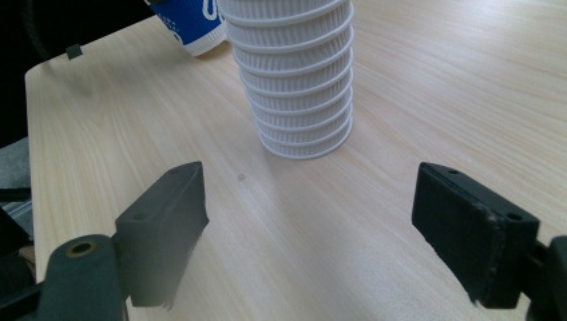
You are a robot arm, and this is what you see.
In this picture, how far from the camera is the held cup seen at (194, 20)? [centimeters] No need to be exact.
32 centimeters.

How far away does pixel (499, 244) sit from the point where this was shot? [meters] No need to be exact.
0.07 meters.

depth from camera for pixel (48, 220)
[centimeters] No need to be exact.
23 centimeters.

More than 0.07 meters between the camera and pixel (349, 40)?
Yep.

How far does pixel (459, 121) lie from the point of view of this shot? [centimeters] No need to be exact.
22 centimeters.

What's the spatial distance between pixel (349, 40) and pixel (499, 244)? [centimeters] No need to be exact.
14 centimeters.

